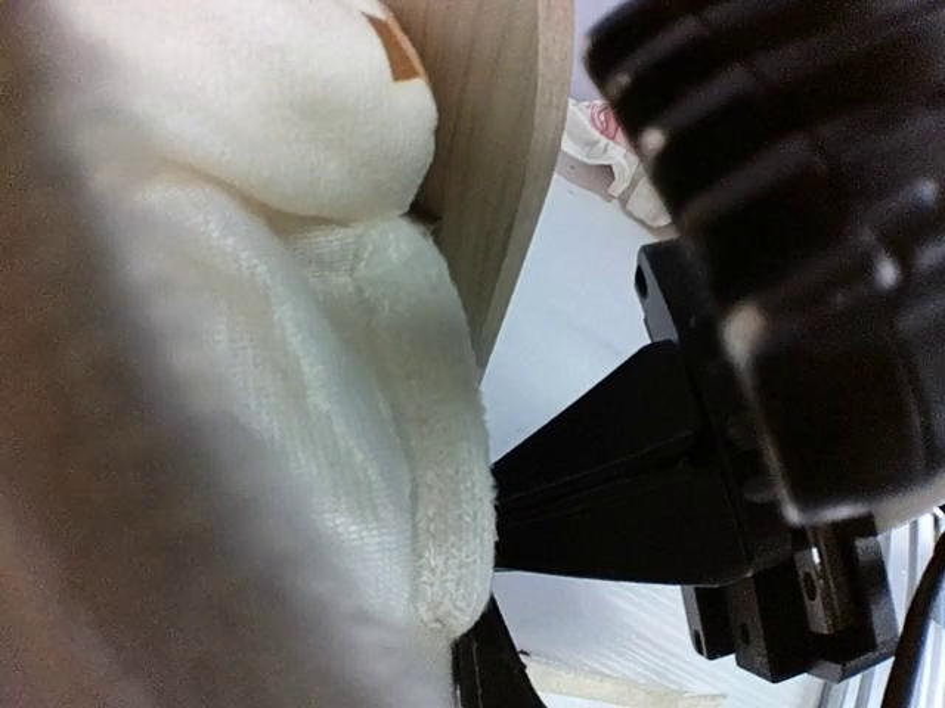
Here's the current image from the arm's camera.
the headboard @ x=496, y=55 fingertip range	4 in
